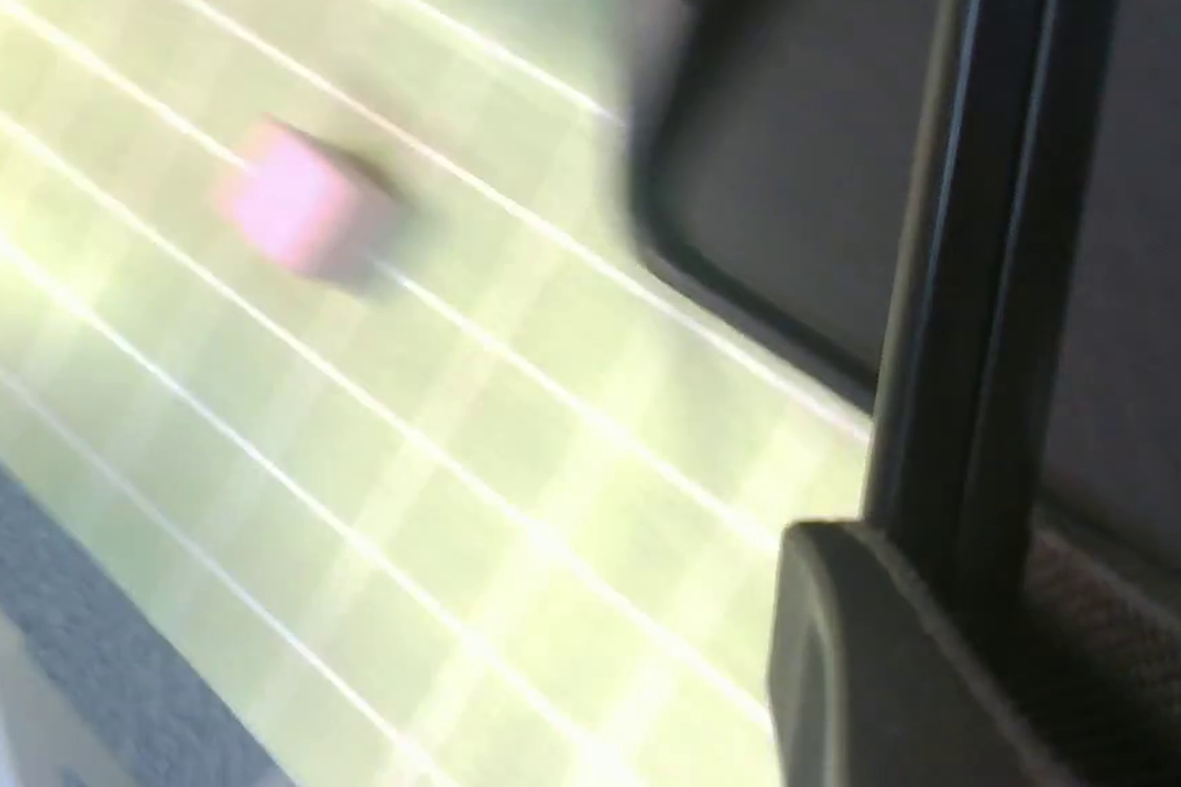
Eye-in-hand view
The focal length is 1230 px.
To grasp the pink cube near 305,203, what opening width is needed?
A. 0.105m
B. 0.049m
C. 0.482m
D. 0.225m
B
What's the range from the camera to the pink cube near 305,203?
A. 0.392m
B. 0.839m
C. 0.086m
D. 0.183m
A
